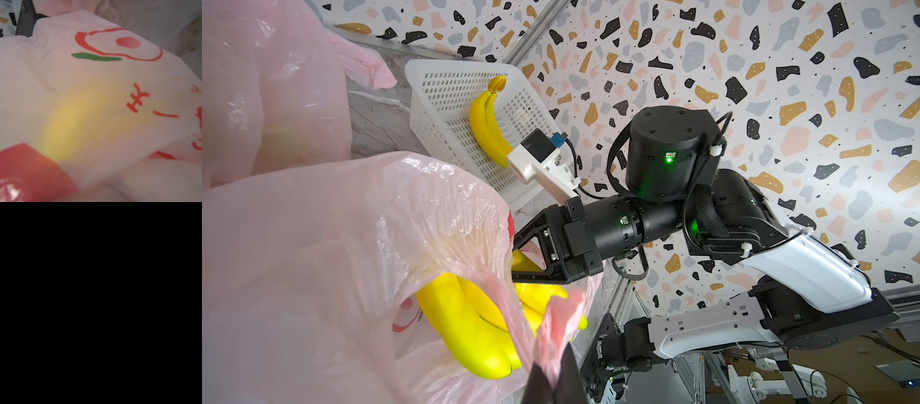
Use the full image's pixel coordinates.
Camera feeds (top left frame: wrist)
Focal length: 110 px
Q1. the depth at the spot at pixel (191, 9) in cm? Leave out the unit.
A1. 16.6

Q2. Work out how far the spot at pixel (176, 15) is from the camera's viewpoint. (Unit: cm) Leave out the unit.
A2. 17.5

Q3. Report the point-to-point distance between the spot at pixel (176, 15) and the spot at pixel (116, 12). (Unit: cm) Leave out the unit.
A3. 9.8

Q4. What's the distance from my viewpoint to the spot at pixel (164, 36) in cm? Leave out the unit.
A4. 18.8

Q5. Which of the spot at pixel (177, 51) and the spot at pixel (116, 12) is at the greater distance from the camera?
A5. spot at pixel (116, 12)

